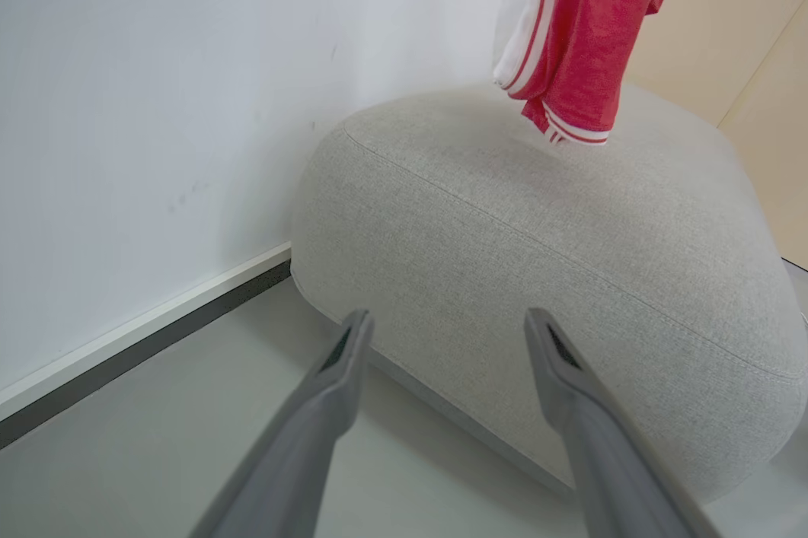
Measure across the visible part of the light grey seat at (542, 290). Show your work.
Real size ~ 55.7 cm
Endpoints: (295, 284), (797, 297)
Size in pixels = sqrt((797 - 295)**2 + (297 - 284)**2) = 502 px
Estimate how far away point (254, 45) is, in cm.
38.6
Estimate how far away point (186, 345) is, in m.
0.510
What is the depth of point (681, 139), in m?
0.582
